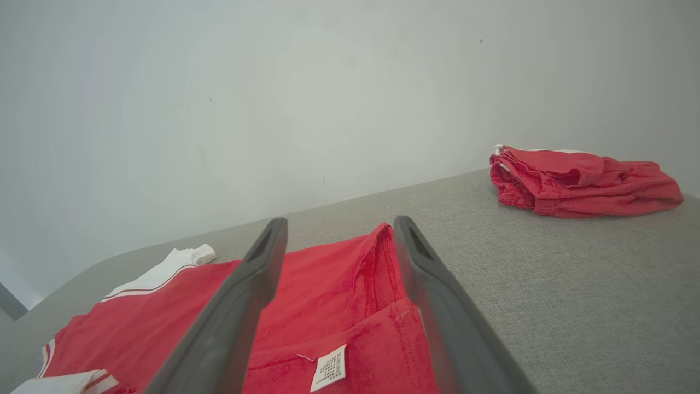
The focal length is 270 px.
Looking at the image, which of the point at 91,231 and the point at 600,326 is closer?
the point at 600,326

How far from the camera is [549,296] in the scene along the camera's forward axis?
0.691 feet

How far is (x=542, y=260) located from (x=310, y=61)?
0.542m

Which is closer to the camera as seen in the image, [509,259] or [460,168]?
[509,259]

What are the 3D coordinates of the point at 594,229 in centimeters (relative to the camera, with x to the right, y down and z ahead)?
(24.3, 1.1, 26.0)

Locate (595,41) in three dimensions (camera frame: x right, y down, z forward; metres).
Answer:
(0.488, -0.352, 0.508)

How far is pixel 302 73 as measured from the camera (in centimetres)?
56.2

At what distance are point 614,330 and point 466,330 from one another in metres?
0.199

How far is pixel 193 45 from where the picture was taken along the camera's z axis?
547mm

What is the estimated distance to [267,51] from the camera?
1.794 ft

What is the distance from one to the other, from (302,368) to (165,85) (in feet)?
2.213

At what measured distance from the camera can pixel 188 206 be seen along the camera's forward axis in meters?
0.708

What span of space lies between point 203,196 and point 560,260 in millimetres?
737

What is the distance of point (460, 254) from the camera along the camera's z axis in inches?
10.86

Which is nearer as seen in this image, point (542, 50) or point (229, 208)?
point (542, 50)

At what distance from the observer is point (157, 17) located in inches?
20.78

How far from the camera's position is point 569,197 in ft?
0.892

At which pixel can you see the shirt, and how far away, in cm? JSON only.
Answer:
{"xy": [327, 306], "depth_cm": 25.3}
